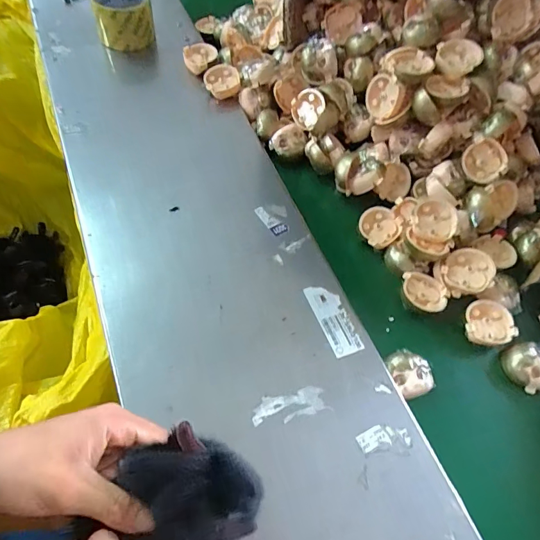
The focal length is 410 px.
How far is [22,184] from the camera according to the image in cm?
83.2

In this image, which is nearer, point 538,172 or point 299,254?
point 299,254

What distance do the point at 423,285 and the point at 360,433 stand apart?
0.600ft

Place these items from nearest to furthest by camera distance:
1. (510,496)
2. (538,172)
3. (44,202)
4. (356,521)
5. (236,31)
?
(356,521)
(510,496)
(538,172)
(236,31)
(44,202)

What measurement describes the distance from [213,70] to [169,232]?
9.43 inches

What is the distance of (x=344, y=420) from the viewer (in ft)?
1.172

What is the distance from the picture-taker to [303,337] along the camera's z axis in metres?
0.397

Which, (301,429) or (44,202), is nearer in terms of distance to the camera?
(301,429)

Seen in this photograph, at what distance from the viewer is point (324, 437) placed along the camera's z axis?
0.348 meters

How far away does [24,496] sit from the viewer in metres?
0.230

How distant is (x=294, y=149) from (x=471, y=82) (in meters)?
0.215

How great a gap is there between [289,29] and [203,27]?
21.0 cm

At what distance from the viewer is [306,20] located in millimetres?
558

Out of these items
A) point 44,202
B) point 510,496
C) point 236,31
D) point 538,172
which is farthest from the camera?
point 44,202

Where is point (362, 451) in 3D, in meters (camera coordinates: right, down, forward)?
(0.079, 0.155, 0.345)

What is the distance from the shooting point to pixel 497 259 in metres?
0.489

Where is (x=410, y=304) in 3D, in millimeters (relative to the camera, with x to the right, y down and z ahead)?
(151, 38, 442)

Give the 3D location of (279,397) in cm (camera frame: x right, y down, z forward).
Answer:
(0.8, 11.4, 36.1)

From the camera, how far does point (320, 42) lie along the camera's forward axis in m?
0.540

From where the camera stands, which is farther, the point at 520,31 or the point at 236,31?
the point at 236,31

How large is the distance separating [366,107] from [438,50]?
9.7cm

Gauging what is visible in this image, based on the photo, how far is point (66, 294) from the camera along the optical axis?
2.719 feet

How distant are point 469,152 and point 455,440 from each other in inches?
12.75
